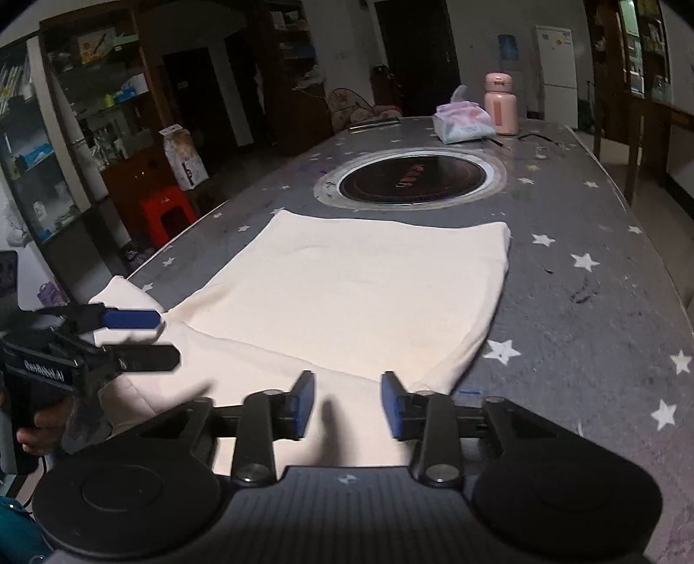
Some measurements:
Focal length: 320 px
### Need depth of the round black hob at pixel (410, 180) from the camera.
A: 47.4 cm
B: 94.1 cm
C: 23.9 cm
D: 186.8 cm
A: 47.4 cm

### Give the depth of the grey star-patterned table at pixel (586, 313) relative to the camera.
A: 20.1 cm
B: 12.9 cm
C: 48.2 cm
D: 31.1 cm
A: 20.1 cm

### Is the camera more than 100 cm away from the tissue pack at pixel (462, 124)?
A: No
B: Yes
A: No

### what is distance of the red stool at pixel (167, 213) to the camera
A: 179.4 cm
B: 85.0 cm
A: 179.4 cm

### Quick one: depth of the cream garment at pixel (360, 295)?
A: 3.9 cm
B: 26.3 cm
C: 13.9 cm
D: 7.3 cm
B: 26.3 cm

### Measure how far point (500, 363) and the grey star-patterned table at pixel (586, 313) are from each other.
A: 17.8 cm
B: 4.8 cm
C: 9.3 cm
C: 9.3 cm

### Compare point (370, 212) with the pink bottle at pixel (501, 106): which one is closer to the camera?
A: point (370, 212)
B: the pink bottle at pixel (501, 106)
A: point (370, 212)

